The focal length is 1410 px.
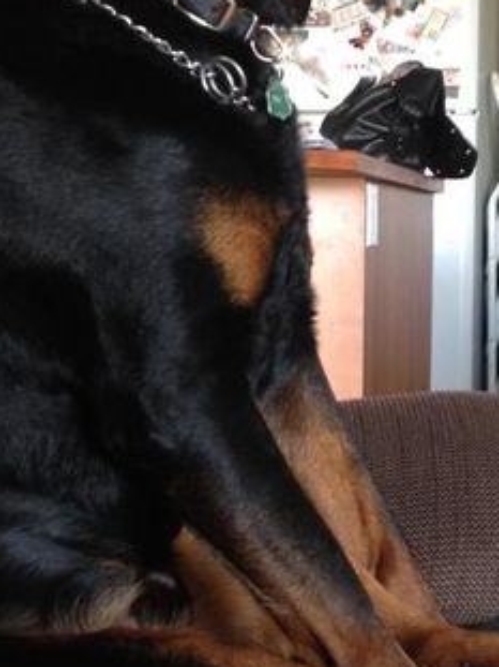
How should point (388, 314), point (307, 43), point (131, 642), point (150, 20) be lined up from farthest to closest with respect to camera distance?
point (307, 43)
point (388, 314)
point (150, 20)
point (131, 642)

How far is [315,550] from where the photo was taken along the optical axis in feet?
3.52

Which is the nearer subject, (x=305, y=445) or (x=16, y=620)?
(x=16, y=620)

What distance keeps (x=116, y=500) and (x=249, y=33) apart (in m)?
0.41

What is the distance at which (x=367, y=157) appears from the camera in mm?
2570

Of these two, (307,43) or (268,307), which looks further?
(307,43)

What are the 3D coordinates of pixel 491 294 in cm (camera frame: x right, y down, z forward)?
(95, -15, 550)

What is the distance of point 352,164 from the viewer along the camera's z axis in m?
2.49

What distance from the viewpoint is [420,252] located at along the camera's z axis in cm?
336

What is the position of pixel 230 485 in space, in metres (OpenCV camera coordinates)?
(-0.01, 0.12, 1.07)

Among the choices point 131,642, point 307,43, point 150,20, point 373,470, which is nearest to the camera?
point 131,642

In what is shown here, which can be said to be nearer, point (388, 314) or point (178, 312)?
point (178, 312)

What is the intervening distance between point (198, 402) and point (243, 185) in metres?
0.19

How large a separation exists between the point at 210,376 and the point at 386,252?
1.81 meters

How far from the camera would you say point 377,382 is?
2.92 meters

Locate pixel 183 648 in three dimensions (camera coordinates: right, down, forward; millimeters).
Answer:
(-44, 212, 960)

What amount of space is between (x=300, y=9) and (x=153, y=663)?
2.37 ft

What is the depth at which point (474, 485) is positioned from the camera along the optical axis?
1380 mm

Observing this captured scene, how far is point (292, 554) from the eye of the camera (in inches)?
42.1

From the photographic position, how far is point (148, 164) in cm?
111

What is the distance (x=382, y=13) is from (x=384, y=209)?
8.35 feet

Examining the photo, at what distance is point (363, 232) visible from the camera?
8.44 ft

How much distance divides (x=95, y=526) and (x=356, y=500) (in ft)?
0.90
